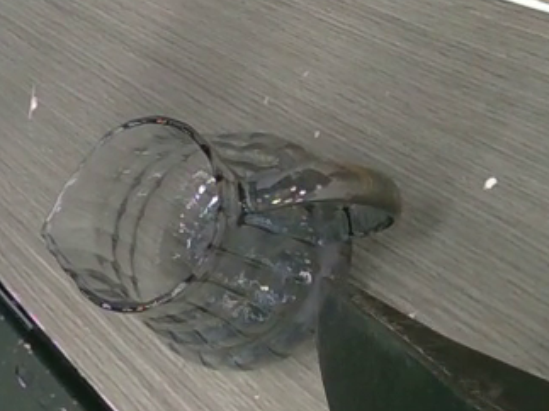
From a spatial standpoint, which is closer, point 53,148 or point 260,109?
point 260,109

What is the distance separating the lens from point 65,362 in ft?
1.329

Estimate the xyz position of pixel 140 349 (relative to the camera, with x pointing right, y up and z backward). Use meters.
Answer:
(-0.070, -0.074, -0.375)

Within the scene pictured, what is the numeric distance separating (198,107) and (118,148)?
0.104 m

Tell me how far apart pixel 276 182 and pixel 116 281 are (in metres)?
0.094

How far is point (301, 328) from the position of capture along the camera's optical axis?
31.2cm

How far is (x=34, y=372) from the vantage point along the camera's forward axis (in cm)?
40.0

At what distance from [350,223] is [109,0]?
0.790ft

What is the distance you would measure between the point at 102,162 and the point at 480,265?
0.513ft

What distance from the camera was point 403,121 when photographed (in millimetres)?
341

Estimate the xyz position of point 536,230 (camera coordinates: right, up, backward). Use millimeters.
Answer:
(97, -10, -307)

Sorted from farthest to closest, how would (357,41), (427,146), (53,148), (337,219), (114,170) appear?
(53,148) → (357,41) → (427,146) → (114,170) → (337,219)

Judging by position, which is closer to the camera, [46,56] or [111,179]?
[111,179]

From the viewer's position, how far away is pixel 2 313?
16.69 inches

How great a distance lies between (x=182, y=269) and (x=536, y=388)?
0.269 meters

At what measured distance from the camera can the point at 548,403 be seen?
91mm

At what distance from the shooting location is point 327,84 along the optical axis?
362 mm

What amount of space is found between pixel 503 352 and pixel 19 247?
274mm

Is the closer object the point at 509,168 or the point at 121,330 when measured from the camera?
the point at 509,168

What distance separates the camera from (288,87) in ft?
1.219

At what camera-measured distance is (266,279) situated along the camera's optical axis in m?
0.286

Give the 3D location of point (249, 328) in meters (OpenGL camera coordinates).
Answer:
(-0.012, -0.050, -0.300)

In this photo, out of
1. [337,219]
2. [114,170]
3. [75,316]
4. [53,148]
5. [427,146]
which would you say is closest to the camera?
[337,219]
